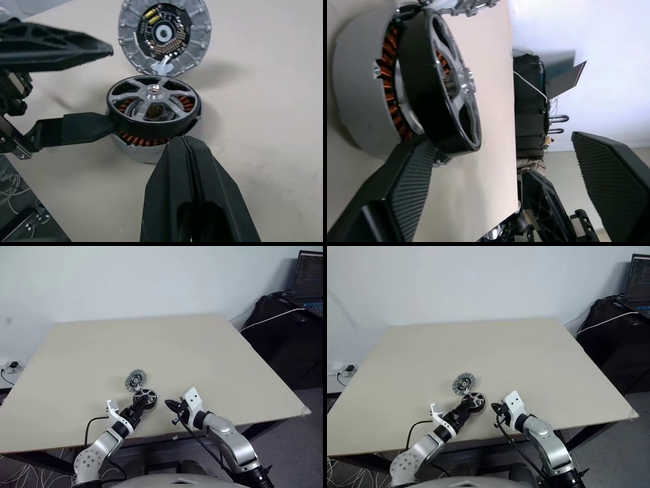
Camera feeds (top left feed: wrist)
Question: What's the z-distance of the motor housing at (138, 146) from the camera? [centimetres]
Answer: Approximately 16.3 cm.

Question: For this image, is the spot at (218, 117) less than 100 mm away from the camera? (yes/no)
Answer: no

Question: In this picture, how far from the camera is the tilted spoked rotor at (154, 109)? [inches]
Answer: Approximately 6.7 in.

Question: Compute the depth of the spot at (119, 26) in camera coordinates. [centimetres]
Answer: Estimated at 19.5 cm.

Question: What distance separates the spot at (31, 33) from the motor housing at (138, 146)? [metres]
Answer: Just about 0.103 m.

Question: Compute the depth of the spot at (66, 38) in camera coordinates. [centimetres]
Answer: 10.3 cm, roughly.

